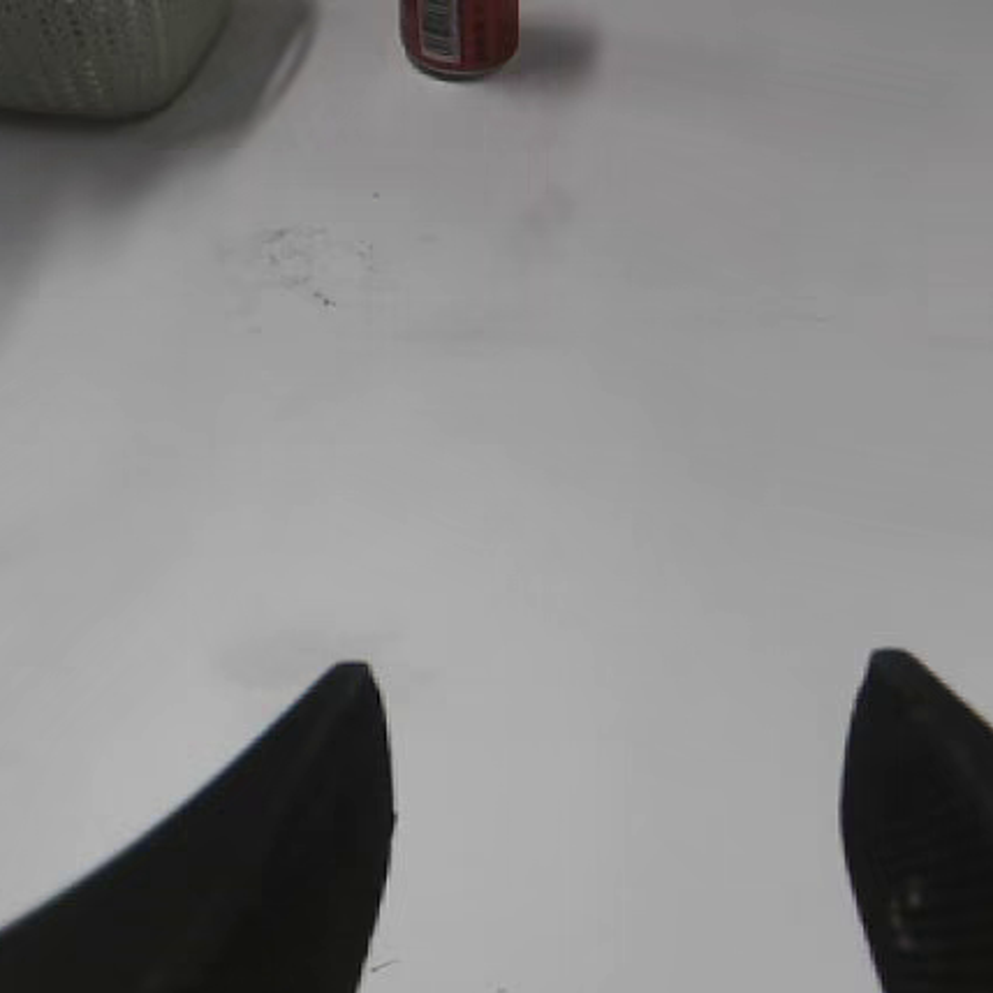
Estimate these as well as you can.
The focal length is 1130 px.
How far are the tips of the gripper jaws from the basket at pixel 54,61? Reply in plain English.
Measured from the fingertips, the basket at pixel 54,61 is 446 millimeters away.
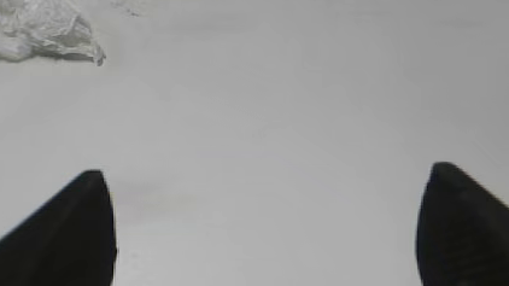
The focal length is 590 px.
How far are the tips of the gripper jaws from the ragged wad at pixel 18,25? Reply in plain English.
Measured from the fingertips, the ragged wad at pixel 18,25 is 360 millimeters away.
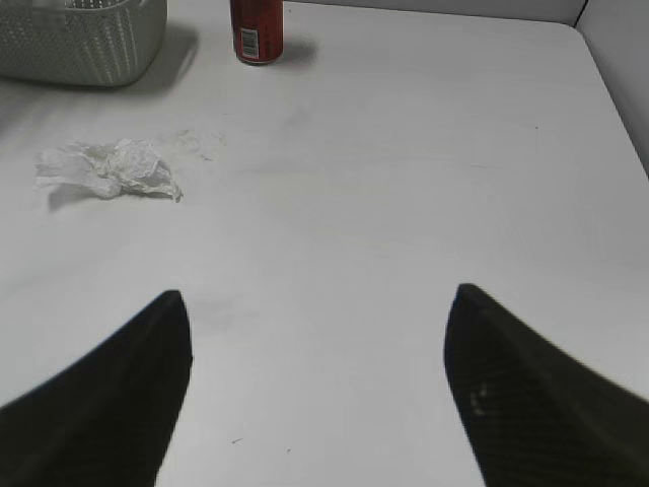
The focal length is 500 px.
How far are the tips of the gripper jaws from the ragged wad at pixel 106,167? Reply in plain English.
Measured from the fingertips, the ragged wad at pixel 106,167 is 364 millimeters away.
